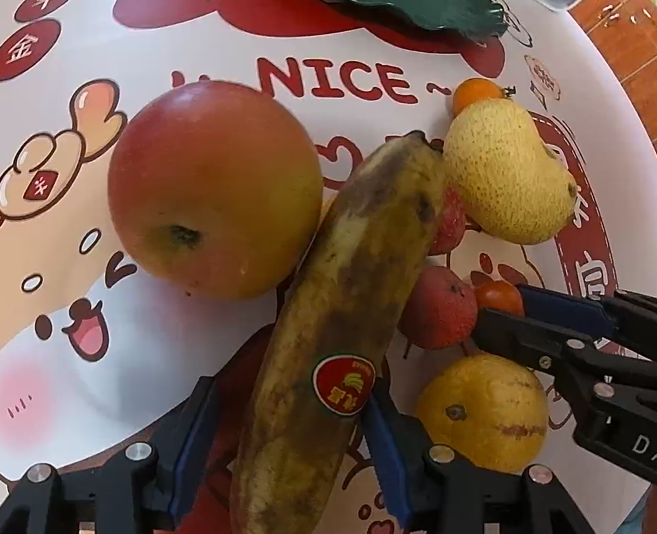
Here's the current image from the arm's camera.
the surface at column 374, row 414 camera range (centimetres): 9.7
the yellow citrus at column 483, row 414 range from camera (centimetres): 10.5
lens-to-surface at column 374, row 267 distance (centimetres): 9.2
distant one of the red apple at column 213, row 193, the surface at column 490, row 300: surface at column 490, row 300
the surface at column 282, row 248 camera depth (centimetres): 9.4
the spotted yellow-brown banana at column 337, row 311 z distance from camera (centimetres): 9.3
